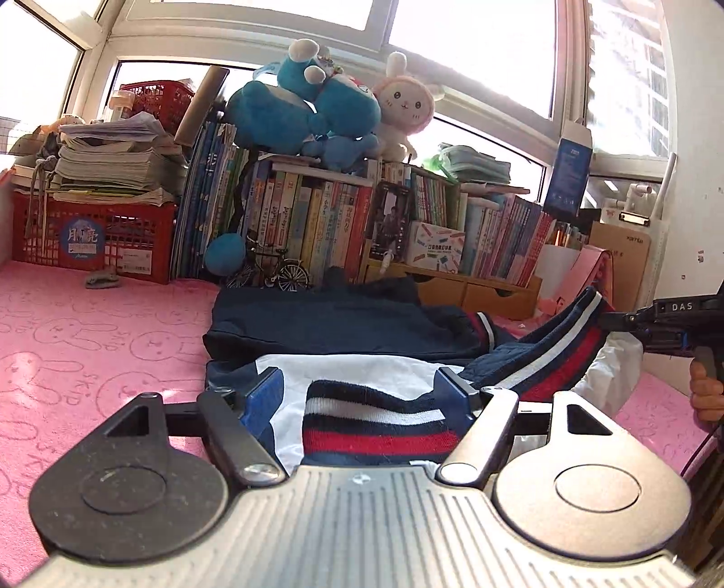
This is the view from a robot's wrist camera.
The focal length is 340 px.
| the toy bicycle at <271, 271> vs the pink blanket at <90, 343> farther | toy bicycle |
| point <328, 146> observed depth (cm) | 61 |
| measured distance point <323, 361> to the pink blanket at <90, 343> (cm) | 25 |
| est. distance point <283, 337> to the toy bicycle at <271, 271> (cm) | 27 |
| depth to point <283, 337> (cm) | 36 |
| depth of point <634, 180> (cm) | 69 |
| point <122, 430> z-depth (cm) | 7 |
